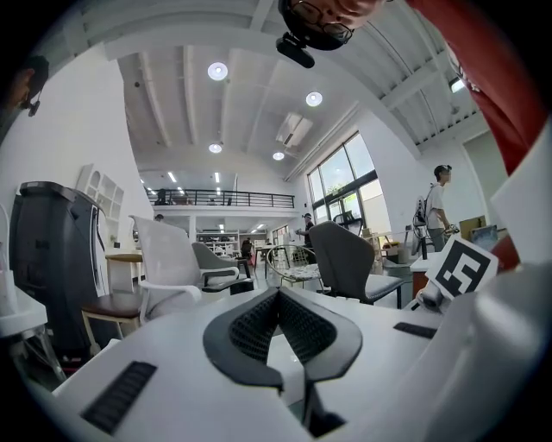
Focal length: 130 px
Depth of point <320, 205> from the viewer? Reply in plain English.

The depth of point <320, 205> is 5.29 metres.

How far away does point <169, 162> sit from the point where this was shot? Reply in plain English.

The camera depth at point <169, 162> is 4.24 metres.

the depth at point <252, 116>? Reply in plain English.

Looking through the camera, point <252, 116> is about 3.80 metres away.

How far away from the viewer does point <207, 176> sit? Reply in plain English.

The depth of point <207, 176> is 5.11 metres.

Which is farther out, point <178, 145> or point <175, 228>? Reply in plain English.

Between point <178, 145> and point <175, 228>, the object deeper in the scene is point <178, 145>.

